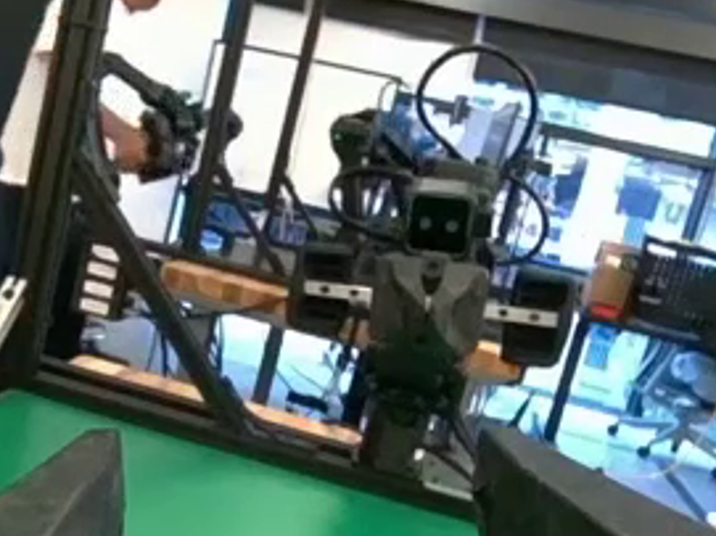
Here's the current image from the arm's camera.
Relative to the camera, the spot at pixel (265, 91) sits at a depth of 3676 millimetres.
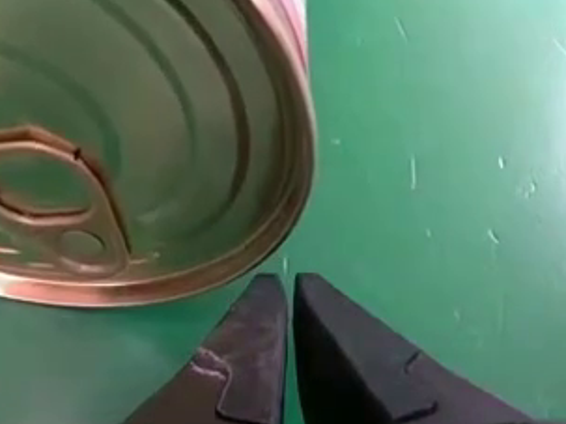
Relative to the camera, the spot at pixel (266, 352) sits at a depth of 75 millimetres.
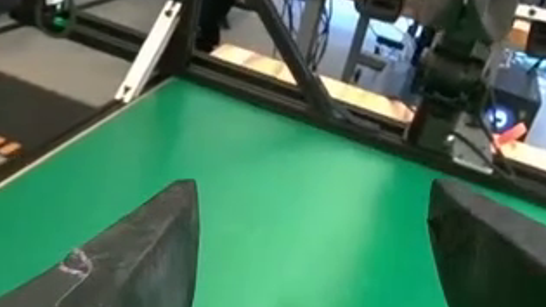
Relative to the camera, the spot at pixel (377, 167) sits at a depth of 686 millimetres.
